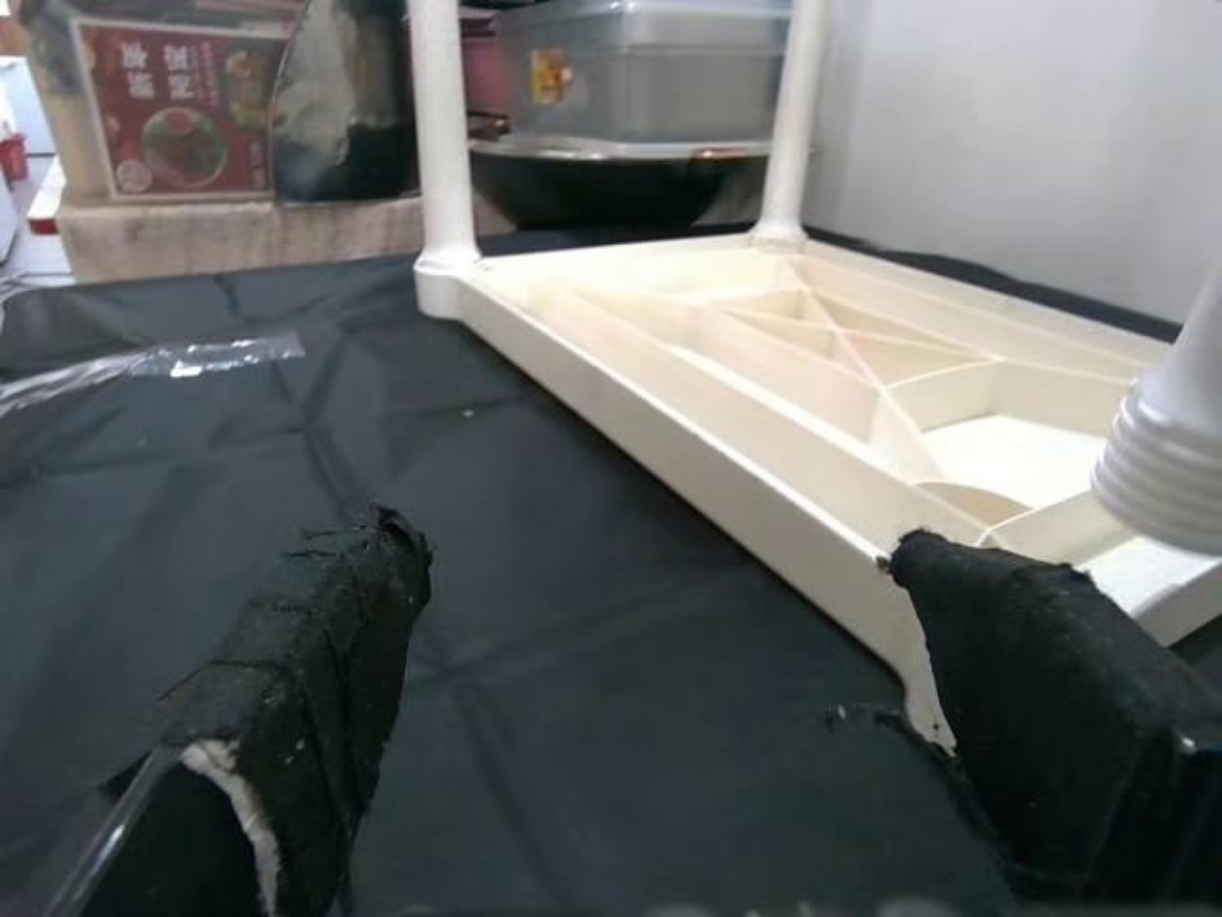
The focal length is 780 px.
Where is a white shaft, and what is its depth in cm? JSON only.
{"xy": [451, 249], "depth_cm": 58.9}
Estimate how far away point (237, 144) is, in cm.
94.8
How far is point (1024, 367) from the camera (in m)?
0.45
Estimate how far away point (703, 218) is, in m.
0.86
